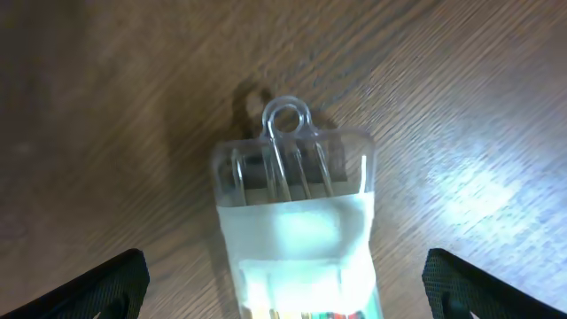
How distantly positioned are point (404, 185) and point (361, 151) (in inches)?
1.16

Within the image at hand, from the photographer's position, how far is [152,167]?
0.15 m

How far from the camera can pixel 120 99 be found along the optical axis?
0.14 metres

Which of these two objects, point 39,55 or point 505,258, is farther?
point 505,258

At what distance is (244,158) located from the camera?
0.14m

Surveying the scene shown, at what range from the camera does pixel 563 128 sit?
147 mm

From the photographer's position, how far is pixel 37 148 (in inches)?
5.69

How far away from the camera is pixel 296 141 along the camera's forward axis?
0.471ft

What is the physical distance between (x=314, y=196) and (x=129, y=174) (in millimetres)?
95

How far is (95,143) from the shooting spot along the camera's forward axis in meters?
0.14

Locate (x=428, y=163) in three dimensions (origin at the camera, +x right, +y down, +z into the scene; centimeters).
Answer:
(7.7, 0.3, 14.9)

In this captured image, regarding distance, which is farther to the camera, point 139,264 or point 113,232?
point 113,232

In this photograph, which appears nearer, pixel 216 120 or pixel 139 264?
pixel 139 264

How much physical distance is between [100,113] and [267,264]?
0.11 metres

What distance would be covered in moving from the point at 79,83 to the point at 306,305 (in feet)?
0.49

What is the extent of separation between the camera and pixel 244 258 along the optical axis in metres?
0.12

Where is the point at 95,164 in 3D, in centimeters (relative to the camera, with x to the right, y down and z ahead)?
(-9.5, 0.3, 14.6)
